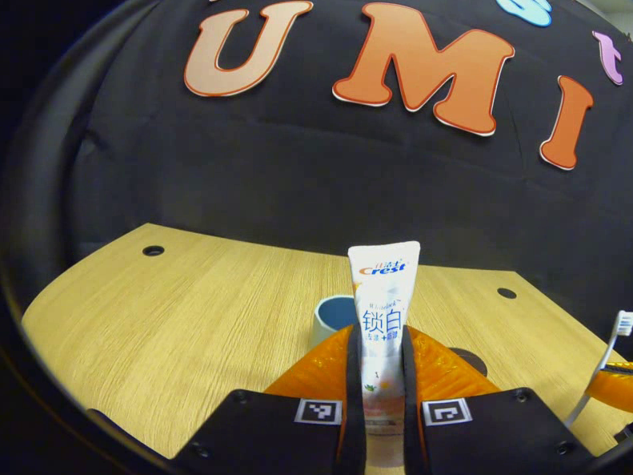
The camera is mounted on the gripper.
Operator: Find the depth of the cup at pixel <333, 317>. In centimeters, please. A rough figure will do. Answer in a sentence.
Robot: The camera sees the cup at pixel <333, 317> at a depth of 32 cm.
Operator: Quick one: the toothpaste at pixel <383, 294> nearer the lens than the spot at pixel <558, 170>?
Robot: yes
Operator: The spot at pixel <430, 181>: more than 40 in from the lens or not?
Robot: no
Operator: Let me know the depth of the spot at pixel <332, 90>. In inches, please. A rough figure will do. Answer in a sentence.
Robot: From the viewpoint of this photo, the spot at pixel <332, 90> is 18 in away.
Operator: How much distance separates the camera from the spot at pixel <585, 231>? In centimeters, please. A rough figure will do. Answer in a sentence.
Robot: The estimated depth of the spot at pixel <585, 231> from the camera is 47 cm.
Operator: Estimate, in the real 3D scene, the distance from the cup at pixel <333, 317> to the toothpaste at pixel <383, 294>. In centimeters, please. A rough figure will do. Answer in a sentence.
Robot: The toothpaste at pixel <383, 294> lies at a distance from the cup at pixel <333, 317> of about 21 cm.
